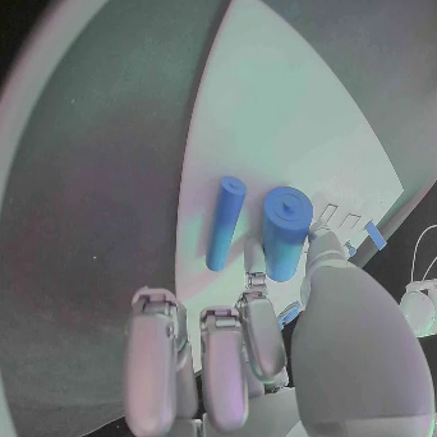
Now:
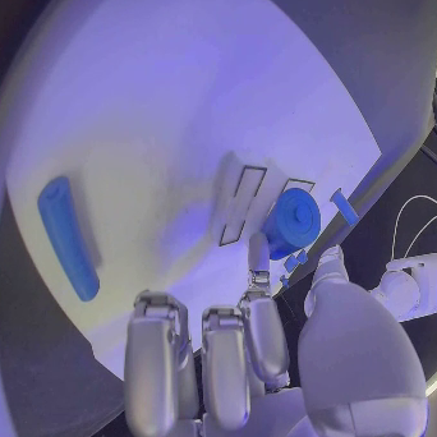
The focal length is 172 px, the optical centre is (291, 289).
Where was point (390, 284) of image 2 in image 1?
[409, 303]
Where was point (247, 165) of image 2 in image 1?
[329, 202]
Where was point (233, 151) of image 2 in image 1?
[320, 191]
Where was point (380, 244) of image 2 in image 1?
[399, 270]
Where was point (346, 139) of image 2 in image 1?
[381, 183]
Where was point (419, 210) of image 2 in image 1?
[436, 238]
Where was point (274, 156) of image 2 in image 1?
[338, 196]
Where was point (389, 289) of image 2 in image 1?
[407, 308]
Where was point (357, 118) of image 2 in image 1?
[389, 168]
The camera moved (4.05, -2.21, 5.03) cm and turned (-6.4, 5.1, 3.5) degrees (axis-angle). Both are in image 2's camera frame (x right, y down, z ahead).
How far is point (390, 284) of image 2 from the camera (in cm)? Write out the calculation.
In image 1: (409, 303)
Lens distortion: too large to triangulate
Depth ≈ 29.8 cm
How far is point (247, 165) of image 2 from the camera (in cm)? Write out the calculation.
In image 1: (329, 202)
Lens distortion: too large to triangulate
Depth ≈ 8.4 cm
